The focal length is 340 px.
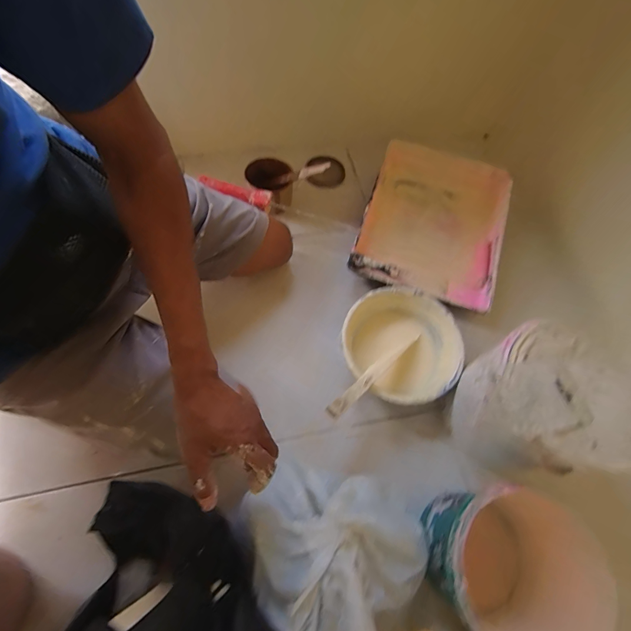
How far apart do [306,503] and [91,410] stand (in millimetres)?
281

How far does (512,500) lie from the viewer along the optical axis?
487mm

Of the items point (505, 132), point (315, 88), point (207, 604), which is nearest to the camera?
point (207, 604)

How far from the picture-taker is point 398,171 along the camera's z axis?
2.655ft

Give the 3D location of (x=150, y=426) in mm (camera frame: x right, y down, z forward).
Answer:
(-196, 132, 399)

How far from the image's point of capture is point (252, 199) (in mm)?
631

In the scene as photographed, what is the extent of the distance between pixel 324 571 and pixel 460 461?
287mm

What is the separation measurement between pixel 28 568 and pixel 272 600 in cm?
34.3

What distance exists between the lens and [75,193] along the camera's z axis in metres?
0.312

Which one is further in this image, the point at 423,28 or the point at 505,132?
the point at 505,132

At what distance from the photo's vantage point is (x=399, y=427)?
0.569 m

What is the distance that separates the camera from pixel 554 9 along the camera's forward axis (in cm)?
50.4

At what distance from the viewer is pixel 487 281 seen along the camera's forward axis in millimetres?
677

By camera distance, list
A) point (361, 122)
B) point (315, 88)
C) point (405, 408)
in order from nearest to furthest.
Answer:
point (405, 408) < point (315, 88) < point (361, 122)

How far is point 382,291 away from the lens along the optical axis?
23.90 inches

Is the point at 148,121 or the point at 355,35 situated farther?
the point at 355,35

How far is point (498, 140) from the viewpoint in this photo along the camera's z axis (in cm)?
95.7

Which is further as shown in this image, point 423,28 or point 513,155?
point 513,155

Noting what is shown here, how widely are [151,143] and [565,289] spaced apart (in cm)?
151.7

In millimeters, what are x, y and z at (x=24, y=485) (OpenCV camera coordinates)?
(-423, 248, 487)

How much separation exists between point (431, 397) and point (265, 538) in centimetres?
30.7

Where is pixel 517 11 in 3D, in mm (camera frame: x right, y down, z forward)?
(337, -507, 559)

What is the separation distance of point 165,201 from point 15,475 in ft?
1.622
